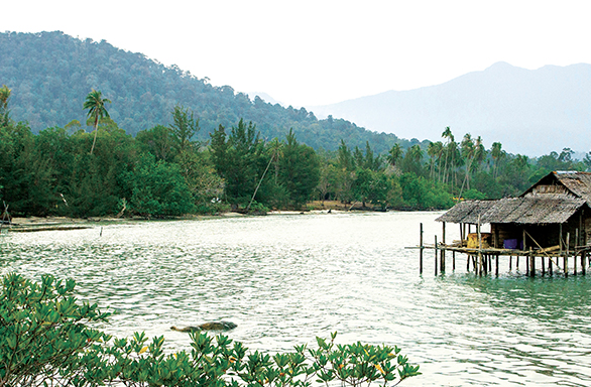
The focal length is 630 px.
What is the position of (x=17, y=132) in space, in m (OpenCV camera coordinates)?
(-28.02, -6.18, 65.23)

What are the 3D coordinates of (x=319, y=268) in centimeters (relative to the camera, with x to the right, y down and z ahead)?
(122, 384, 3250)

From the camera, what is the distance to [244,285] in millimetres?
25776

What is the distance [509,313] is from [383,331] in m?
5.01

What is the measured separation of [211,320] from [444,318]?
6.71 meters

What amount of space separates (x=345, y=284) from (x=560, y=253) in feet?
29.8

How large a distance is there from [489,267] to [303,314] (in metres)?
14.0

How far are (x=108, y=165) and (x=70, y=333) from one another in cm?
6721

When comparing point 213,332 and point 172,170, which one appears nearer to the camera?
point 213,332

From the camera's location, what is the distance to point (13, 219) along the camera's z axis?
60205 millimetres

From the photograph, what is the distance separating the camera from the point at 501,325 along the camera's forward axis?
1742 cm

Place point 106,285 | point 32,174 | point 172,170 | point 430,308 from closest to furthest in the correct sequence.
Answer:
point 430,308, point 106,285, point 32,174, point 172,170

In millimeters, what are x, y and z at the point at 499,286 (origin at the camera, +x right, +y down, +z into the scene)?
(8433, 3853, 25903)

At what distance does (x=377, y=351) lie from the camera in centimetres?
661

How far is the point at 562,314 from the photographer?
1909cm

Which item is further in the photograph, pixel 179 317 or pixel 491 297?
pixel 491 297

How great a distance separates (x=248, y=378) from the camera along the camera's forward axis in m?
6.68

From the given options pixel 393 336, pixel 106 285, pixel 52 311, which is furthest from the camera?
pixel 106 285

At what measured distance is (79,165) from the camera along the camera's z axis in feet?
222

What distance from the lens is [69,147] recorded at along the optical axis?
72016 millimetres

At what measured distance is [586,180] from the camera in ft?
96.7

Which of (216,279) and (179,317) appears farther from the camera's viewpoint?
(216,279)

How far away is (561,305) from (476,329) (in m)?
5.65
